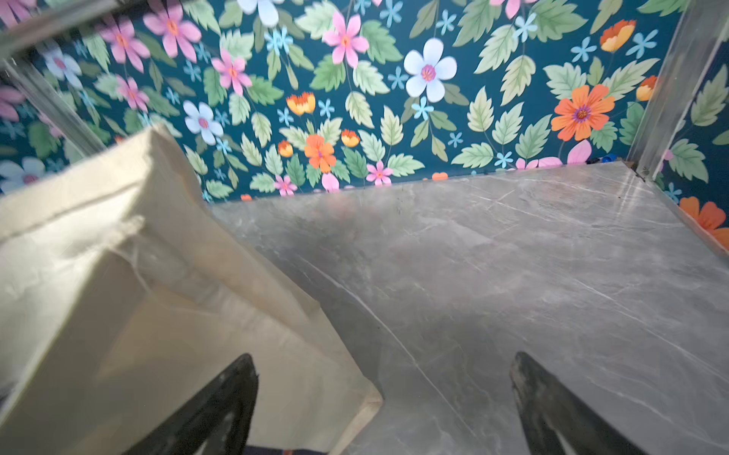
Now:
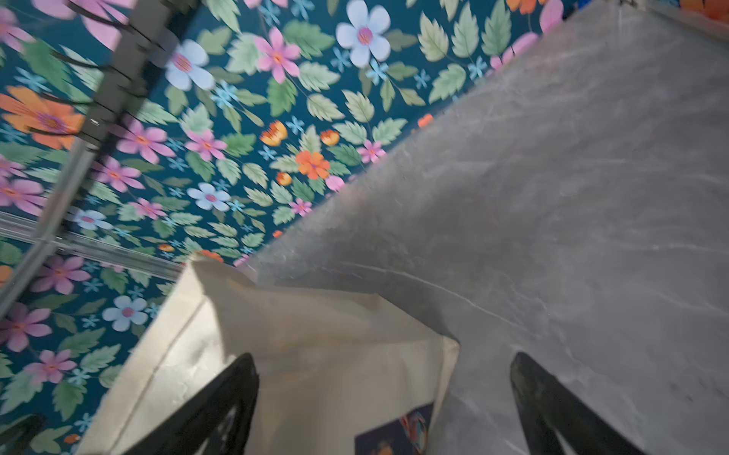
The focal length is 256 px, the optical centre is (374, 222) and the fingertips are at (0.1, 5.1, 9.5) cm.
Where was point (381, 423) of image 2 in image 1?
[261, 444]
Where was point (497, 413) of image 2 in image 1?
out of view
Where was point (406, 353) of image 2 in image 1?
[329, 376]
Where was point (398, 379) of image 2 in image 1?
[306, 398]
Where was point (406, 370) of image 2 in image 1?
[319, 393]
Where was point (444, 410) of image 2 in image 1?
out of view
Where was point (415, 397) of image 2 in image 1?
[312, 434]
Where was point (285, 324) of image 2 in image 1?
[220, 248]
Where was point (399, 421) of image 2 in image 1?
[282, 451]
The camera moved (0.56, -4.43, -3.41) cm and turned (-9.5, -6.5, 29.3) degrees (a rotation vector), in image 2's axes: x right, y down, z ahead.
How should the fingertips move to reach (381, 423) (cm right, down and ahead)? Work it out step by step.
In image 1: (261, 444)
Lens distortion: small, but non-square pixels can throw off triangulation
Depth by eye ≈ 21.5 cm
Right of the camera ≈ 0.6 cm
Down from the camera ≈ 15.9 cm
From the fingertips = (right, down, depth) − fingertips = (0.6, 15.9, 21.5) − (0.1, 5.1, 9.5) = (0.5, 10.8, 12.0) cm
If I closed now, would that point be between the fingertips? no
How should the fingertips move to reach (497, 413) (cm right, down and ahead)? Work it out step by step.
In image 1: out of view, so can't triangulate
Depth by eye ≈ 25.6 cm
Right of the camera ≈ 12.3 cm
Down from the camera ≈ 17.9 cm
From the fingertips = (right, down, depth) − fingertips = (12.3, 17.9, 25.6) − (0.1, 5.1, 9.5) = (12.2, 12.8, 16.1) cm
If I closed now, would that point be between the fingertips? no
